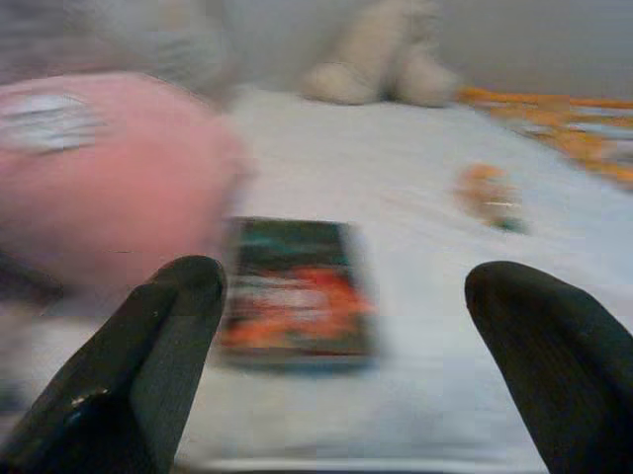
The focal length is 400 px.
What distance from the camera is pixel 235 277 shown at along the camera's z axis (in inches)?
16.23

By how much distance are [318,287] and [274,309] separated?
0.179 ft

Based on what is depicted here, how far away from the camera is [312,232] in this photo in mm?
497

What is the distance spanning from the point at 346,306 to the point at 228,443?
0.509ft

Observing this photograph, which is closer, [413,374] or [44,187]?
[44,187]

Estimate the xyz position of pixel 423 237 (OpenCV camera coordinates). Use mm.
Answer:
(133, -1, 532)

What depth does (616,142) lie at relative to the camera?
98.1 cm

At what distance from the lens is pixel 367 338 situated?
0.364m

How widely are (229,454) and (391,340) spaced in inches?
6.58

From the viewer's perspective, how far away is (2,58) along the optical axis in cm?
40.8

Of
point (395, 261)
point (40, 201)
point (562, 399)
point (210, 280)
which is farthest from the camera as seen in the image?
point (395, 261)

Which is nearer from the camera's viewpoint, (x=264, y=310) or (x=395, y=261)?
(x=264, y=310)

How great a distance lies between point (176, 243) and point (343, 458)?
8.76 inches

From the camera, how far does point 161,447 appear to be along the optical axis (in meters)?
0.070

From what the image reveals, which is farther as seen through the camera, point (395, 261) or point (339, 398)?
point (395, 261)

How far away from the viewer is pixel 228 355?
1.104ft

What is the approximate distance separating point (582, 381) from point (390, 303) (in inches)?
14.00

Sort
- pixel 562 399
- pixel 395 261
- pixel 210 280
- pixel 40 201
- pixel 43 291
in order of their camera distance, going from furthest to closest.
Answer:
pixel 395 261, pixel 43 291, pixel 40 201, pixel 210 280, pixel 562 399

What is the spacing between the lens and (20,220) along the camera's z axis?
0.289 m

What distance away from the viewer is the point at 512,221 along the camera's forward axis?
589 millimetres

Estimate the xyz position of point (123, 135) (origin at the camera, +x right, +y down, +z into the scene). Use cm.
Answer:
(-17.5, -9.1, 35.5)

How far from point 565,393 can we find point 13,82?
538mm

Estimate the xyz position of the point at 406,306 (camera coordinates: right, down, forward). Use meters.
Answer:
(0.086, 0.069, 0.414)
